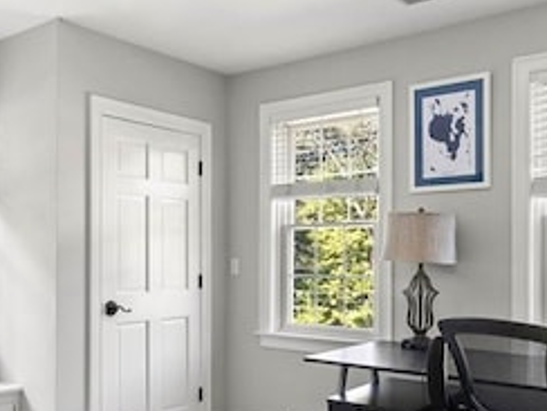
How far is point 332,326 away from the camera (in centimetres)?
420

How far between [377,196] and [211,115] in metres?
1.35

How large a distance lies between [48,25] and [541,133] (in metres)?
2.70

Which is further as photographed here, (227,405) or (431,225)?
(227,405)

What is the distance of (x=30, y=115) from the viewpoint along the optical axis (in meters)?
3.82

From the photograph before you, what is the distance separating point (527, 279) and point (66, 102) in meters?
2.65

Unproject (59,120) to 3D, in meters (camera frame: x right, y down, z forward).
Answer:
(-1.17, -0.45, 3.69)

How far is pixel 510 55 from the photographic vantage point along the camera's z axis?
3612 millimetres

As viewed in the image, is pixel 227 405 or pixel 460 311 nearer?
pixel 460 311

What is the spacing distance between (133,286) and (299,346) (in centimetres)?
113

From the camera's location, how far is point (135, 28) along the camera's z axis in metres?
3.91

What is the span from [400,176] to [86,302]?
1.96 meters

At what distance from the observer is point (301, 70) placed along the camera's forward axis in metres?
4.46

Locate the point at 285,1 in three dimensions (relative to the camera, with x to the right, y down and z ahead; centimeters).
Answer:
(6, -103, 354)

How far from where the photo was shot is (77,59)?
3.83m

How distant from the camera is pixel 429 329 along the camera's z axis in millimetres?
3680

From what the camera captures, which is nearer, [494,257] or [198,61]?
[494,257]

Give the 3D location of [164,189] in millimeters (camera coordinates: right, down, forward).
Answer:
(-704, -88, 4319)

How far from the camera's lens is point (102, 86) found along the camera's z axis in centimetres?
397

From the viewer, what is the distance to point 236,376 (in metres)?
4.58

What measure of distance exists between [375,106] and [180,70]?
132cm
